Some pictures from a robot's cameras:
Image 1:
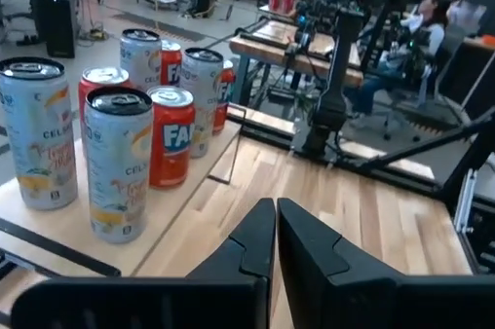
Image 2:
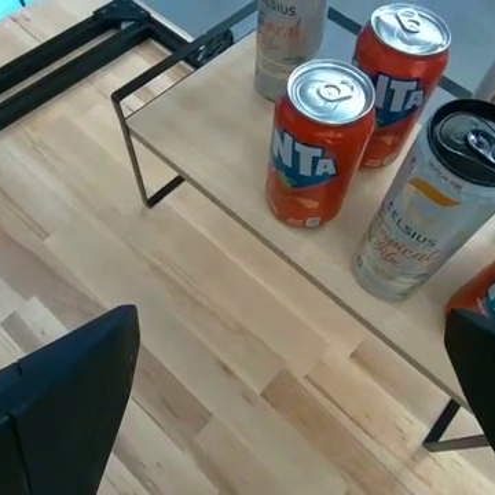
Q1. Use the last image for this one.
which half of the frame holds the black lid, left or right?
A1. right

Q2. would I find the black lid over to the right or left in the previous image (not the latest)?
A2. left

